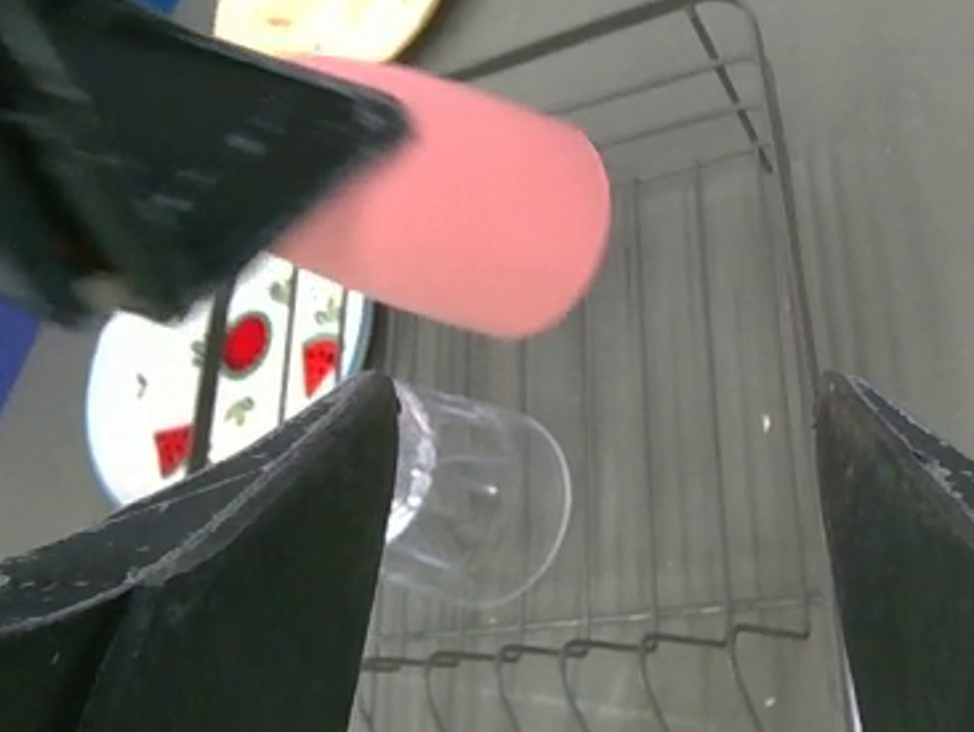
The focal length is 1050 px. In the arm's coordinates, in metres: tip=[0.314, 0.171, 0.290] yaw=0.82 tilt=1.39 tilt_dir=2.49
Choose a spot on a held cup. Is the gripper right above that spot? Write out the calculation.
Held cup: at (459, 227)
Spot straight below the gripper: (969, 643)
Gap right in the image ≈ -0.092 m
Gap up in the image ≈ 0.094 m
Image right, in the arm's axes = (cos(yaw), sin(yaw)) = (cos(0.82), sin(0.82)) = (0.682, 0.731)
Image up, in the arm's axes = (-sin(yaw), cos(yaw)) = (-0.731, 0.682)
Move = gap right × image right + gap up × image up = -0.092 × (0.682, 0.731) + 0.094 × (-0.731, 0.682) = (-0.131, -0.003) m
New position = tip + move = (0.314, 0.171) + (-0.131, -0.003) = (0.183, 0.168) m
Length of the move = √((-0.131)² + (-0.003)²) = 0.131 m
Lined up (within 0.02 m)? 0.131 ≥ 0.02, so no
